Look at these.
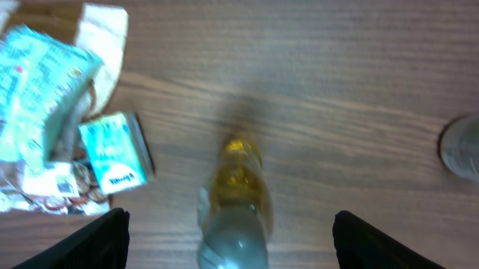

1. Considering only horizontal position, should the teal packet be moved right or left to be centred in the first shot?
right
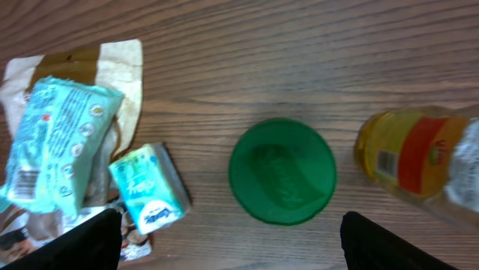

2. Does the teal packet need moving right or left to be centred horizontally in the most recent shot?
right
